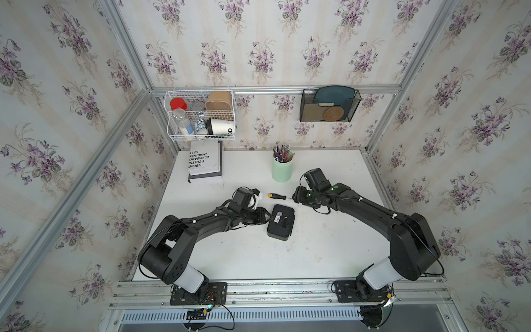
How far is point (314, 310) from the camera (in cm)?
71.4
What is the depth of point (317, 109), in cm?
96.2
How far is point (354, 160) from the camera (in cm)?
118.3
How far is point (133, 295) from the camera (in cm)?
75.8
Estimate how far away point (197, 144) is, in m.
1.144
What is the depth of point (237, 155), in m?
1.239
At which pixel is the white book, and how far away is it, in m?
(204, 157), 1.074 m
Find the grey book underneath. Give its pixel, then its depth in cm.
(209, 174), 105.9 cm
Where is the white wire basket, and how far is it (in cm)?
(200, 115), 95.3 cm
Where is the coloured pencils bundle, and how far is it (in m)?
(282, 153), 1.016 m
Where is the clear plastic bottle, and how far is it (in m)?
(181, 119), 0.874 m
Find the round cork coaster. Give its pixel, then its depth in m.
(333, 114), 0.992 m
